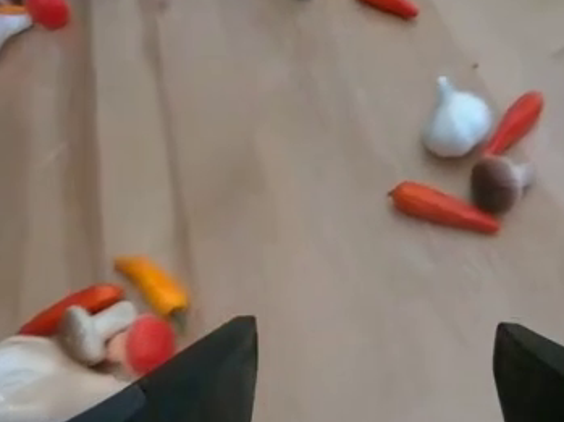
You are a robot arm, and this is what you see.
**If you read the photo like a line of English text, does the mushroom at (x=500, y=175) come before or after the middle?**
After.

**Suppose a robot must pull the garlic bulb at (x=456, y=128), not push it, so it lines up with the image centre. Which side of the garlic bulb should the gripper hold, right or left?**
Left.

